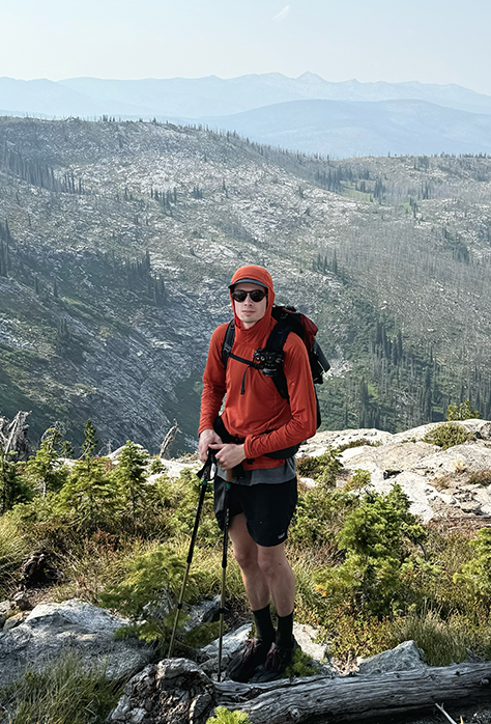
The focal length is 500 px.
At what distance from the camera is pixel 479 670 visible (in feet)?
12.0

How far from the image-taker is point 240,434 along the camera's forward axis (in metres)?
3.83

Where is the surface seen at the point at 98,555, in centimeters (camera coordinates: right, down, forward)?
(-181, 240, 623)

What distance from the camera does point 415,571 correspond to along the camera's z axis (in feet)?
20.7

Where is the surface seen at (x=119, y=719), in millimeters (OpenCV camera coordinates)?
(-806, 2290, 3221)

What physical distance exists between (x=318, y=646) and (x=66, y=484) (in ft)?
13.8

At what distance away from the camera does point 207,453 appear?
3.93m

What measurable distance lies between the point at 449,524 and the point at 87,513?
7.00 metres

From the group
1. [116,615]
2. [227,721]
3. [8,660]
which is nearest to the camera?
[227,721]

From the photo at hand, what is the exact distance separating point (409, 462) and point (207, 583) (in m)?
12.6

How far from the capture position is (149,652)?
4.19 meters

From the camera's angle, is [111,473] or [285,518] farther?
[111,473]

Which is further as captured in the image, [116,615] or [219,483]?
[116,615]

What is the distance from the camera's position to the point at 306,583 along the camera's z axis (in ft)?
19.0

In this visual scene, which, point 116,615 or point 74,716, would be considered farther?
point 116,615

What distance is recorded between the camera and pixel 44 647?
14.0ft

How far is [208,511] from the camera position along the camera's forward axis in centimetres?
877

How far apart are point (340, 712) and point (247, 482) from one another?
165cm

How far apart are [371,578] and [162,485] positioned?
5.47 meters

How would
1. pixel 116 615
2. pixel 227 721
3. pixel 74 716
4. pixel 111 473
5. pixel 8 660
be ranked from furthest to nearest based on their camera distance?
pixel 111 473
pixel 116 615
pixel 8 660
pixel 74 716
pixel 227 721

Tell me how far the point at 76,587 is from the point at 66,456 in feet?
46.5

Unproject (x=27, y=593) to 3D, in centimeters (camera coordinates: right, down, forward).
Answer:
(-240, 256, 556)

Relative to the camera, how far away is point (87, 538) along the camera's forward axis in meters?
6.75
